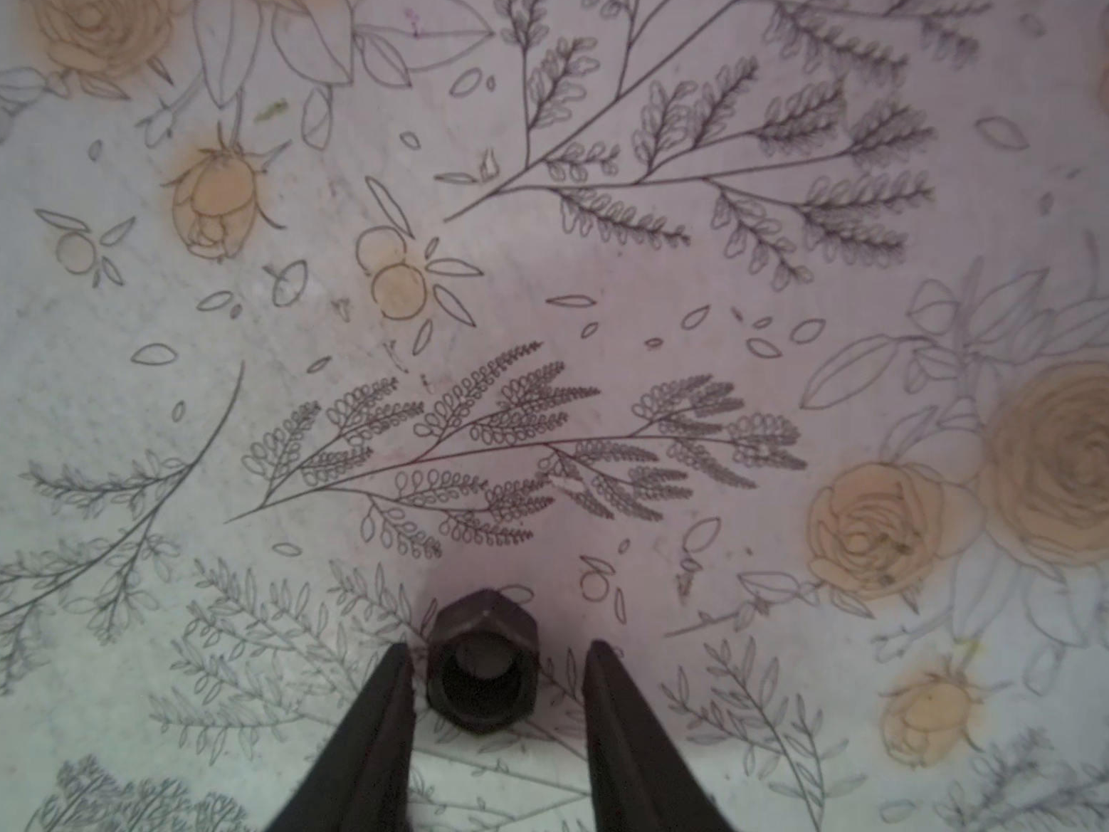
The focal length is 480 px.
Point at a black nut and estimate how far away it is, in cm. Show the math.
Position in the image: (481, 643)
Edge pixels: (428, 660), (537, 663)
Size in pixels = √((537 - 428)² + (663 - 660)²) = 109 px
True size ≈ 2.0 cm
Depth = focal length · true size / size in pixels = 480 · 2.0 / 109 = 8.8 cm
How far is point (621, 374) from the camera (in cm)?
9.4
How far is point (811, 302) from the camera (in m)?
0.092
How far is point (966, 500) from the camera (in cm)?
9.5
